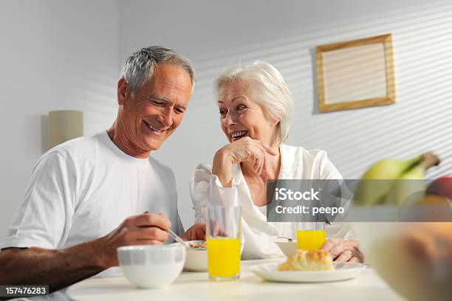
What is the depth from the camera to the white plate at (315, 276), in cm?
94.7
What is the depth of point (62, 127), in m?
3.49
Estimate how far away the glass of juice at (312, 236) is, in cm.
128.5
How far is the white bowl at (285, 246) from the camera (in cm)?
133.6
